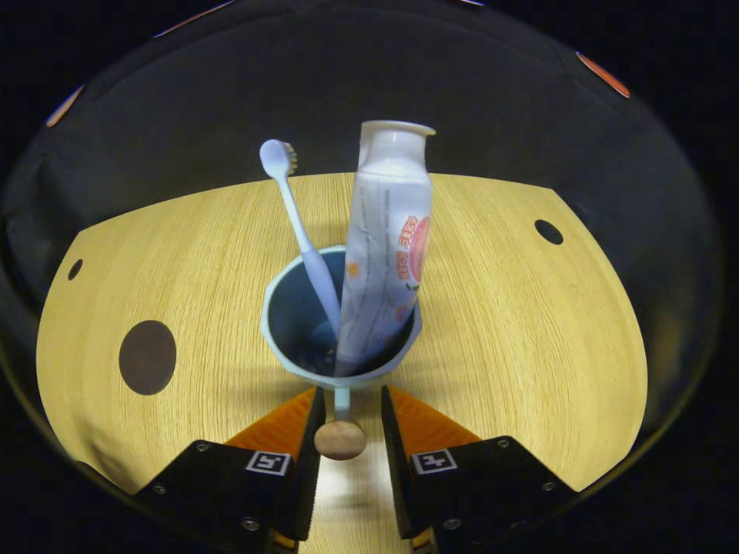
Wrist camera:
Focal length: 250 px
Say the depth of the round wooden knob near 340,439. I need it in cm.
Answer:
Roughly 9.0 centimeters.
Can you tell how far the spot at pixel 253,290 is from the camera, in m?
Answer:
Roughly 0.234 meters.
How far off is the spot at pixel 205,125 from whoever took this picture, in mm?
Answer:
Roughly 209 millimeters.
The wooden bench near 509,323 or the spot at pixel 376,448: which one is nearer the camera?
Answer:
The spot at pixel 376,448.
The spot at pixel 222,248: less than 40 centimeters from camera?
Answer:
Yes.
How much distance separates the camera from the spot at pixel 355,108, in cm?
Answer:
Roughly 23.7 centimeters.
